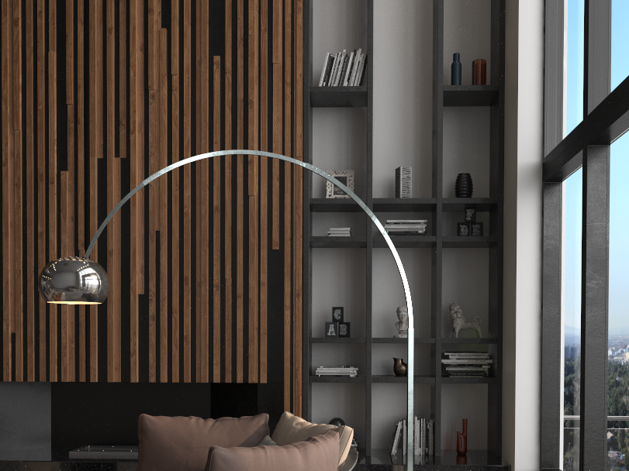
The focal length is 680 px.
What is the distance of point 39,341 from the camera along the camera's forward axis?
16.1 feet

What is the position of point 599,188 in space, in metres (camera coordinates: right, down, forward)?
(1.52, -0.25, 3.66)

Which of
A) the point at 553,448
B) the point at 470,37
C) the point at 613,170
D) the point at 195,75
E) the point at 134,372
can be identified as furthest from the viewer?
the point at 470,37

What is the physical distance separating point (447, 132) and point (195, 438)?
3.10 m

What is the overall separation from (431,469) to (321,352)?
1.30 m

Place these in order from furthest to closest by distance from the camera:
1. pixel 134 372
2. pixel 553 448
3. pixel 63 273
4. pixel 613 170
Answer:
1. pixel 134 372
2. pixel 553 448
3. pixel 613 170
4. pixel 63 273

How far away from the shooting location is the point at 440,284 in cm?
494

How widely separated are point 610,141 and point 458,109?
1.95m

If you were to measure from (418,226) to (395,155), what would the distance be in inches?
26.9

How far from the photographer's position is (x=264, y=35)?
5.12 meters

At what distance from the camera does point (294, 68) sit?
509 cm

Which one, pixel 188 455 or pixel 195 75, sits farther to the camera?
pixel 195 75

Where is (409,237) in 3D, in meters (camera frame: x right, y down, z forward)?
(0.70, 0.02, 5.01)

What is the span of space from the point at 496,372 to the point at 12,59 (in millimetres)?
4161

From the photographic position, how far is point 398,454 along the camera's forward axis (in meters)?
4.86

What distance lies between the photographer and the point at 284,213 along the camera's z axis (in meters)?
4.95

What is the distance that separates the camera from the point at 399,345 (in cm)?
523

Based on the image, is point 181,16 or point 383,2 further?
point 383,2

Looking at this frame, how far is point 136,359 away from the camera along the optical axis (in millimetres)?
4823

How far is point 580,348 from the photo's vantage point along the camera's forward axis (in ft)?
12.9

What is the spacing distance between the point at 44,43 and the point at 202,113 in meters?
1.26

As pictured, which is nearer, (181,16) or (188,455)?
(188,455)

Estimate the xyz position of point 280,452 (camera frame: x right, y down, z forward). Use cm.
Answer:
(-15, 91, 277)
